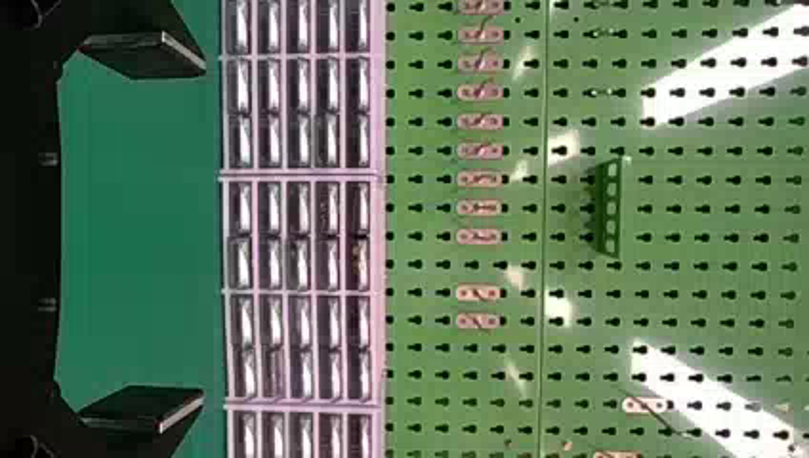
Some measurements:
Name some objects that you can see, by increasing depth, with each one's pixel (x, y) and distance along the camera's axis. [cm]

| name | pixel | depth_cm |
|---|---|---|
| silver metal part | [363, 65] | 56.1 |
| silver metal part | [332, 83] | 56.4 |
| silver metal part | [239, 83] | 56.7 |
| silver metal part | [363, 121] | 56.7 |
| silver metal part | [304, 69] | 56.8 |
| silver metal part | [304, 124] | 57.0 |
| silver metal part | [241, 128] | 57.4 |
| silver metal part | [332, 247] | 57.5 |
| silver metal part | [273, 189] | 57.6 |
| silver metal part | [241, 249] | 57.7 |
| silver metal part | [273, 247] | 57.8 |
| silver metal part | [300, 279] | 57.8 |
| silver metal part | [241, 193] | 57.8 |
| silver metal part | [365, 319] | 58.1 |
| silver metal part | [334, 310] | 58.2 |
| silver metal part | [245, 306] | 58.3 |
| silver metal part | [273, 327] | 58.6 |
| silver metal part | [248, 355] | 59.0 |
| green perforated board | [607, 256] | 71.2 |

